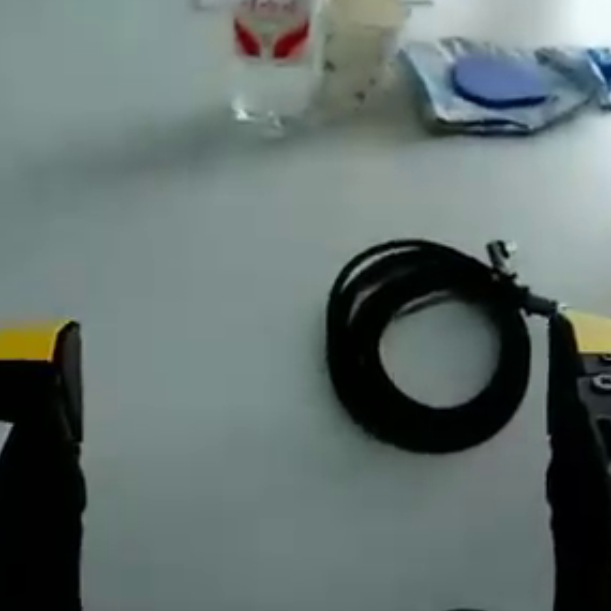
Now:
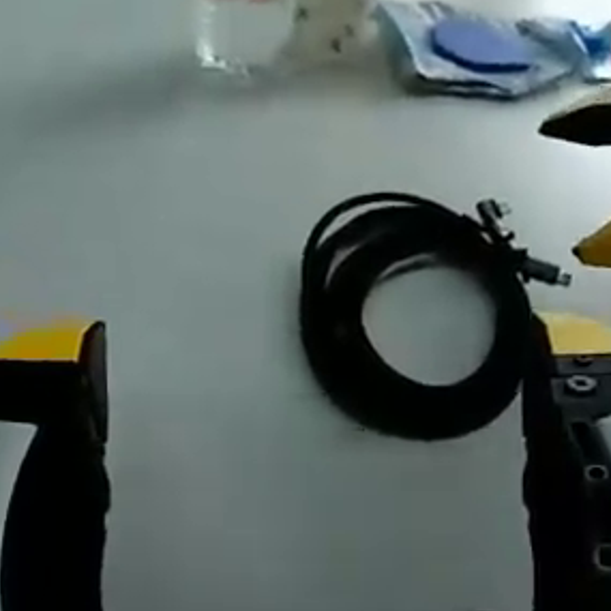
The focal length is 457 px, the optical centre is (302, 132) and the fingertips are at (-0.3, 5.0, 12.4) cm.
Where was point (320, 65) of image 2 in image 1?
[347, 113]
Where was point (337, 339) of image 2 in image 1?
[359, 368]
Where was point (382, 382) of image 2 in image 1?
[395, 405]
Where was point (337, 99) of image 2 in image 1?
[364, 144]
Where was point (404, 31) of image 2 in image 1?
[424, 74]
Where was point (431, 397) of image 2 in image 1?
[437, 418]
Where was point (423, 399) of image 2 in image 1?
[430, 420]
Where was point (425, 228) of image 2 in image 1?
[440, 269]
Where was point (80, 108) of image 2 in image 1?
[125, 162]
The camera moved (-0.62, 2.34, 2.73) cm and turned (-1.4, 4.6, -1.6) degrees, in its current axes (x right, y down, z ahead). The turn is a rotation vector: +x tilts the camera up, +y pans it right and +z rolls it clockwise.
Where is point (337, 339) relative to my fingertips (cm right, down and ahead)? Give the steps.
Same point in image 1: (359, 368)
Lens distortion: too large to triangulate
Estimated depth ≈ 16.1 cm
Right of the camera ≈ 1.3 cm
Down from the camera ≈ 7.9 cm
From the fingertips = (right, down, depth) - fingertips = (1.3, 7.9, 16.1) - (-0.3, 5.0, 12.4) = (1.6, 2.9, 3.7) cm
Between the fingers? no
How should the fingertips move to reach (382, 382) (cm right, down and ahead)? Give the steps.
Same point in image 1: (395, 405)
Lens distortion: too large to triangulate
Estimated depth ≈ 14.9 cm
Right of the camera ≈ 3.0 cm
Down from the camera ≈ 9.3 cm
From the fingertips = (right, down, depth) - fingertips = (3.0, 9.3, 14.9) - (-0.3, 5.0, 12.4) = (3.3, 4.3, 2.5) cm
Between the fingers? no
